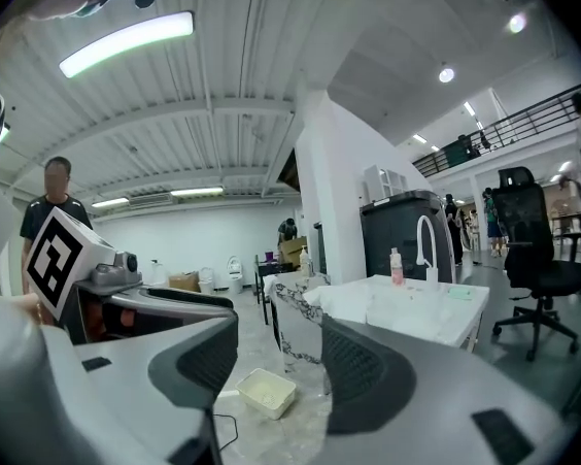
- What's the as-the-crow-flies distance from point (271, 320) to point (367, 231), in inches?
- 72.6in
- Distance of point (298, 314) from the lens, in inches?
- 44.1in
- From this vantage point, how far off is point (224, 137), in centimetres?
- 217.6cm
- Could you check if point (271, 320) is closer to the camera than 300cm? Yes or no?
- yes
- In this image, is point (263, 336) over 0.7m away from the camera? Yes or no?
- yes
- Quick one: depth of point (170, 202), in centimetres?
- 345.9cm
